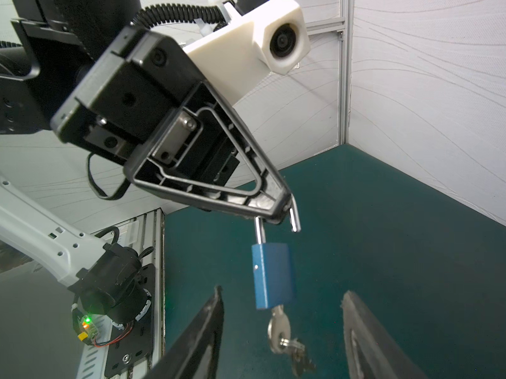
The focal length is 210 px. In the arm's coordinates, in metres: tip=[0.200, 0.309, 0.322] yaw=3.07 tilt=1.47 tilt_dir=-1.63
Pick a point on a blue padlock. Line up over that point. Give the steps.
Blue padlock: at (272, 275)
Where the gripper would land: (280, 304)
Offset right in the image ~ -0.002 m
Offset up in the image ~ 0.003 m
Image right, in the arm's axes = (cos(yaw), sin(yaw)) = (cos(3.07), sin(3.07)) = (-0.997, 0.072)
Image up, in the arm's axes = (-sin(yaw), cos(yaw)) = (-0.072, -0.997)
Move = offset right * image right + offset up * image up = -0.002 * (-0.997, 0.072) + 0.003 * (-0.072, -0.997) = (0.002, -0.003) m
New position = tip + move = (0.200, 0.309) + (0.002, -0.003) = (0.202, 0.306) m
Distance to move = sqrt(0.002**2 + (-0.003)**2) = 0.004 m
Lined up to begin with (within 0.02 m)? 0.004 < 0.02, so yes
